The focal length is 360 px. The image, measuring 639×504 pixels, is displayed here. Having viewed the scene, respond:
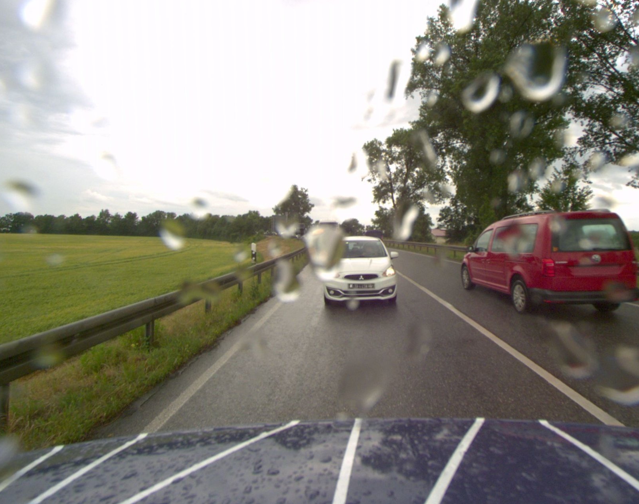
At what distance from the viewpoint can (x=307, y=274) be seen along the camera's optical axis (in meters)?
15.3

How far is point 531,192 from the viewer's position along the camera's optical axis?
62176 mm

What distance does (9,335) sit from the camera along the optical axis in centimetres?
1009

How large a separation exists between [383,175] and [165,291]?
184ft

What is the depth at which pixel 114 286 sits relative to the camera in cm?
2045

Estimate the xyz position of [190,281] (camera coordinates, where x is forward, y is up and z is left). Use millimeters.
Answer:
(21967, -1660, 7258)

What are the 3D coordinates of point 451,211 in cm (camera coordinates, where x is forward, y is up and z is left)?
(6868, 820, -2670)

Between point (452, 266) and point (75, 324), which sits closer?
point (75, 324)

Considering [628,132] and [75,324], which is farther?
[628,132]

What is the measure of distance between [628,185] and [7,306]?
4468 centimetres

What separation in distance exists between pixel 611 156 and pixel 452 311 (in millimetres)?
37490

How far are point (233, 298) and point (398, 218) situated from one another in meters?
62.9

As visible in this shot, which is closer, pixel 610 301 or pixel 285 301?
pixel 610 301

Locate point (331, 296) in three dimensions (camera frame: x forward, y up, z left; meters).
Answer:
(7.37, -0.91, -0.31)

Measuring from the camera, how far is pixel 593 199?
817 inches

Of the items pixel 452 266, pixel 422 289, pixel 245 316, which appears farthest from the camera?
pixel 452 266

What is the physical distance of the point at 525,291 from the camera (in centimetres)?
584

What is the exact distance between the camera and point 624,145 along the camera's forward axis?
3144 centimetres

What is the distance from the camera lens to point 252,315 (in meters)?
7.69

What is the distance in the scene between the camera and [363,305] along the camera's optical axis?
8.14m

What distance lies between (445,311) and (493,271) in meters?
1.33

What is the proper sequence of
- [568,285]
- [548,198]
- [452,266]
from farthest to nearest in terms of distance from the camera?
[548,198], [452,266], [568,285]

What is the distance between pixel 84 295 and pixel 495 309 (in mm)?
17332
